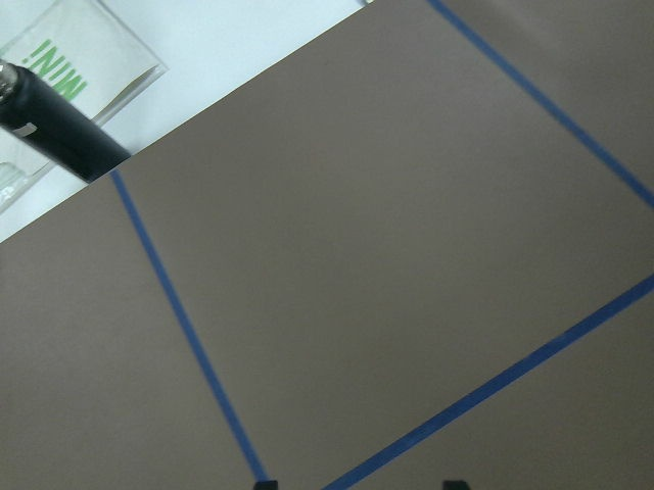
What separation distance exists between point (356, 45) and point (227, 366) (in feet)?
1.180

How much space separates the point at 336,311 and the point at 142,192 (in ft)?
0.825

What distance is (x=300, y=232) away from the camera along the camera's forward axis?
0.450 meters

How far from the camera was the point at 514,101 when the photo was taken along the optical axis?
1.481ft

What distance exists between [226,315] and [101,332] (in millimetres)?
128

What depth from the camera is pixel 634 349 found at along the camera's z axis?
0.355 metres

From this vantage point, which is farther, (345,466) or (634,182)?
(634,182)

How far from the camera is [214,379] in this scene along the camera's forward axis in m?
0.417

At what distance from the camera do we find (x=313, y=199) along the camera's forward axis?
460mm

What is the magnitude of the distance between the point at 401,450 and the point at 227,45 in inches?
23.63

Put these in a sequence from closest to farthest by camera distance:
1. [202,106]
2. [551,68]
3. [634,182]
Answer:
[634,182], [551,68], [202,106]

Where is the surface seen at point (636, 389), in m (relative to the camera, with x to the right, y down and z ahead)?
(0.226, 0.104, 0.346)

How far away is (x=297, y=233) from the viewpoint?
45.0 centimetres

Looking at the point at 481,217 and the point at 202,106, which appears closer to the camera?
the point at 481,217

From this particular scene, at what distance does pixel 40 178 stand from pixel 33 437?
1.558 ft

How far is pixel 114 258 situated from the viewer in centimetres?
48.3

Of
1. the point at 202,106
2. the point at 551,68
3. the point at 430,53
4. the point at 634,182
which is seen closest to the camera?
the point at 634,182

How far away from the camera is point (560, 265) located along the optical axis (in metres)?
0.388

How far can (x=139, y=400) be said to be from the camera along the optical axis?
1.394 feet

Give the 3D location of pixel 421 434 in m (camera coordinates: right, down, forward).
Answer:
(0.072, 0.144, 0.367)

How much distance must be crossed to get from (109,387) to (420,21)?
48.2 cm

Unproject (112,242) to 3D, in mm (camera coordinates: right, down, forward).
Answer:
(-222, -6, 491)

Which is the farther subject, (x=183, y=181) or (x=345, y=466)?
(x=183, y=181)
